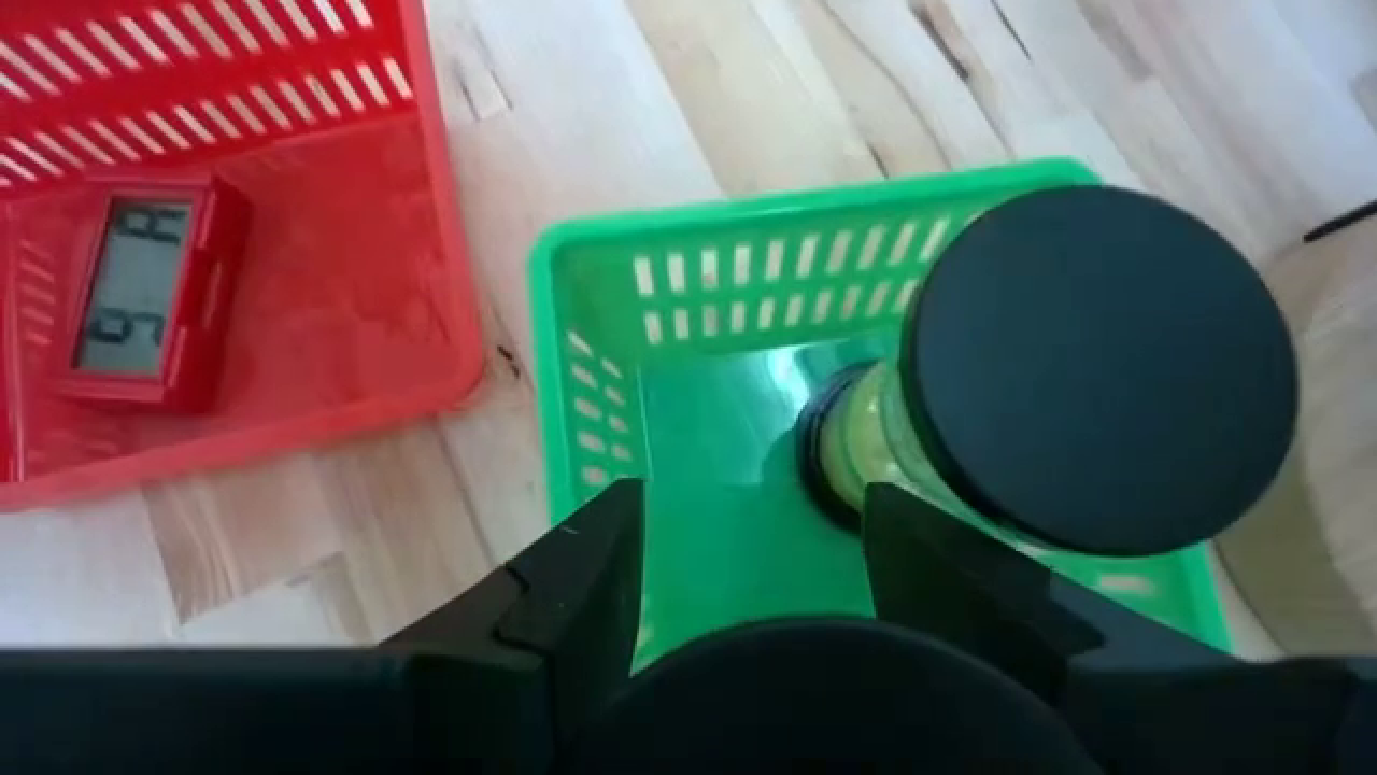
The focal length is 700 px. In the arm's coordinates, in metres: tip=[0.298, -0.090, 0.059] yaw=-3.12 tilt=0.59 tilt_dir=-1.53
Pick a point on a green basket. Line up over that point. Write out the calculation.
Green basket: pixel (711, 431)
Going straight down, the gripper lands at: (735, 530)
Offset right in the image ≈ -0.006 m
Offset up in the image ≈ 0.025 m
Image right, in the arm's axes = (cos(yaw), sin(yaw)) = (cos(-3.12), sin(-3.12)) = (-1.000, -0.022)
Image up, in the arm's axes = (-sin(yaw), cos(yaw)) = (0.022, -1.000)
Move = offset right * image right + offset up * image up = -0.006 * (-1.000, -0.022) + 0.025 * (0.022, -1.000) = (0.007, -0.025) m
Target = tip + move = (0.298, -0.090) + (0.007, -0.025) = (0.305, -0.115) m
Distance to move = sqrt(0.007^2 + (-0.025)^2) = 0.026 m
Lined up before moving (within 0.02 m)? 0.026 >= 0.02, so no
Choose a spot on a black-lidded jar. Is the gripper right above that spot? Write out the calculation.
Black-lidded jar: pixel (1098, 369)
Going straight down, the gripper lands at: (735, 530)
Offset right in the image ≈ 0.036 m
Offset up in the image ≈ 0.014 m
Image right, in the arm's axes = (cos(yaw), sin(yaw)) = (cos(-3.12), sin(-3.12)) = (-1.000, -0.022)
Image up, in the arm's axes = (-sin(yaw), cos(yaw)) = (0.022, -1.000)
Move = offset right * image right + offset up * image up = 0.036 * (-1.000, -0.022) + 0.014 * (0.022, -1.000) = (-0.036, -0.015) m
Target = tip + move = (0.298, -0.090) + (-0.036, -0.015) = (0.262, -0.105) m
Distance to move = sqrt((-0.036)^2 + (-0.015)^2) = 0.039 m
Lined up (within 0.02 m)? 0.039 >= 0.02, so no
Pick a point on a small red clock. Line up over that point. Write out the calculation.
Small red clock: pixel (130, 291)
Going straight down, the gripper lands at: (735, 530)
Offset right in the image ≈ -0.157 m
Offset up in the image ≈ 0.058 m
Image right, in the arm's axes = (cos(yaw), sin(yaw)) = (cos(-3.12), sin(-3.12)) = (-1.000, -0.022)
Image up, in the arm's axes = (-sin(yaw), cos(yaw)) = (0.022, -1.000)
Move = offset right * image right + offset up * image up = -0.157 * (-1.000, -0.022) + 0.058 * (0.022, -1.000) = (0.158, -0.055) m
Target = tip + move = (0.298, -0.090) + (0.158, -0.055) = (0.456, -0.145) m
Distance to move = sqrt(0.158^2 + (-0.055)^2) = 0.167 m
Lined up before moving (within 0.02 m)? 0.167 >= 0.02, so no
